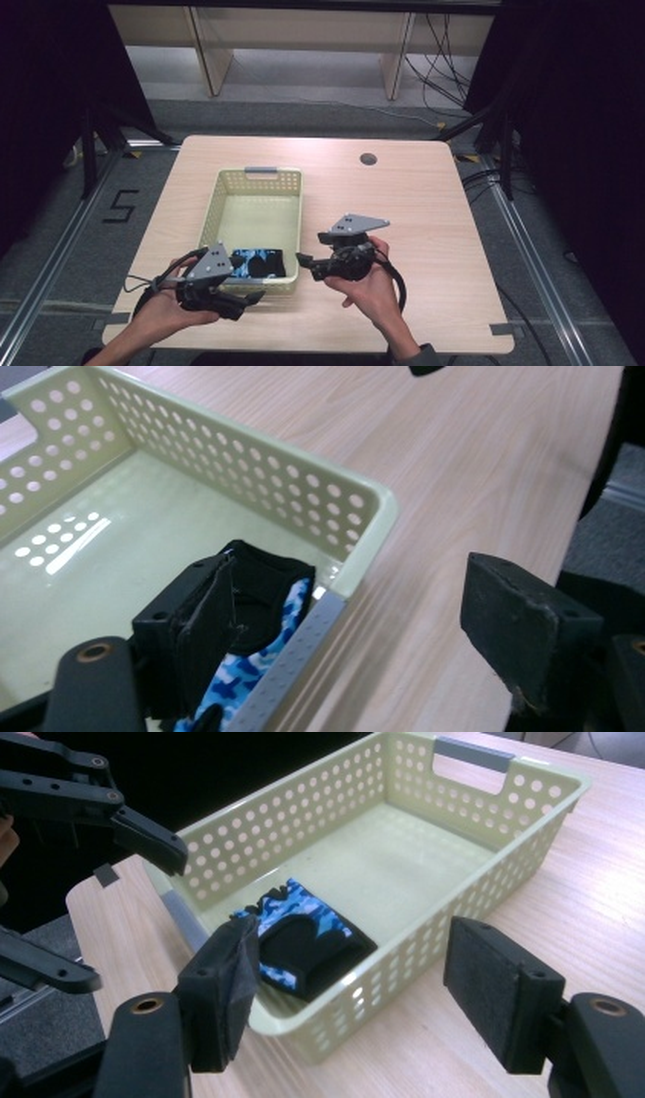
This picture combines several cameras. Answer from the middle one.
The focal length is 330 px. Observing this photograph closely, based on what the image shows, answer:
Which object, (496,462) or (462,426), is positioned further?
(462,426)

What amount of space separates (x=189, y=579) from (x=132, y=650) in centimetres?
2.1

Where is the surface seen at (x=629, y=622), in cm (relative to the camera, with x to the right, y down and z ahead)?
(28.8, 6.9, 30.8)

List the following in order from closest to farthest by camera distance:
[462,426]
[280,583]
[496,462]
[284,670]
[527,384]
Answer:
[284,670] → [280,583] → [496,462] → [462,426] → [527,384]

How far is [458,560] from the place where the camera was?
0.797ft

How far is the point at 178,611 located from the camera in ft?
0.229

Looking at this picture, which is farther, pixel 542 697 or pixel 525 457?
pixel 525 457

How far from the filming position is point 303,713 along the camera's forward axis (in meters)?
0.191

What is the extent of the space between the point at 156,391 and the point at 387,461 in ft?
0.636

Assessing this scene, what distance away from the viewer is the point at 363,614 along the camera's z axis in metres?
0.223

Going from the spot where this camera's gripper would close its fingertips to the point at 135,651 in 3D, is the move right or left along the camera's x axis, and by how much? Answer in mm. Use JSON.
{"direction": "left", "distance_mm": 47}

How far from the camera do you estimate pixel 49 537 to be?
0.269 m

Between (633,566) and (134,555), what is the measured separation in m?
1.144

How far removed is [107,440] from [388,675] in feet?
1.036

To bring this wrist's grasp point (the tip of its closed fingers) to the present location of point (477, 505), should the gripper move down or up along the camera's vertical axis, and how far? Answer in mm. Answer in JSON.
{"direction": "up", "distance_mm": 43}

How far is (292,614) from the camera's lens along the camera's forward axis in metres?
0.193

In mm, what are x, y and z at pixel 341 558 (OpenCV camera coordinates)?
(14, 7, 240)

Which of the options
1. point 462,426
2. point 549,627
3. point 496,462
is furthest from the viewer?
point 462,426

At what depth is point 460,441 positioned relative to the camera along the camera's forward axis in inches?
12.40

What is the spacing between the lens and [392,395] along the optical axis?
36.0cm

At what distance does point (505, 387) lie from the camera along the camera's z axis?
36.1cm

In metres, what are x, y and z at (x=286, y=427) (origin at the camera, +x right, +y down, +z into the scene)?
(-0.037, -0.124, 0.336)

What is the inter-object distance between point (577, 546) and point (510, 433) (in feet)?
2.602

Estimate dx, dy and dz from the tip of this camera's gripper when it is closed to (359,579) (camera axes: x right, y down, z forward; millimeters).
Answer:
(7, 6, 32)

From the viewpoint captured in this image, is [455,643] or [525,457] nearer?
[455,643]

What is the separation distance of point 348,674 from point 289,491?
122 mm

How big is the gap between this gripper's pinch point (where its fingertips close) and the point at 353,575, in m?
0.034
